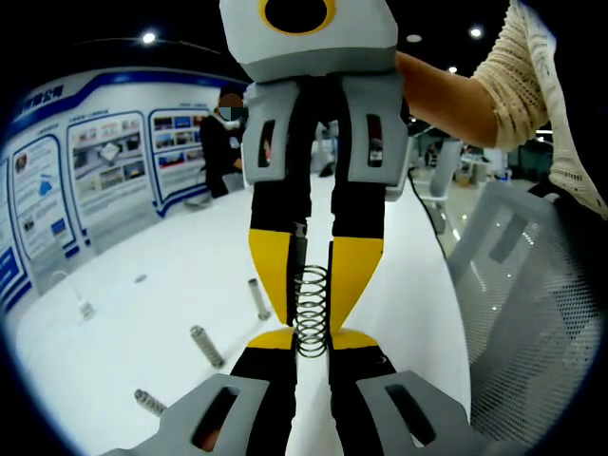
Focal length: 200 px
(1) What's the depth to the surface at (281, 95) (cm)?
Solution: roughly 8.5 centimeters
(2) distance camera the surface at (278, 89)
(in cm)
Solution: roughly 8.5 centimeters
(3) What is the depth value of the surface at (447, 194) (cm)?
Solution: roughly 86.3 centimeters
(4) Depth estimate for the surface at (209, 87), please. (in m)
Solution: roughly 2.074 meters
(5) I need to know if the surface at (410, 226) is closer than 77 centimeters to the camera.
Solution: yes
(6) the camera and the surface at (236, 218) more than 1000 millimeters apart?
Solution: no
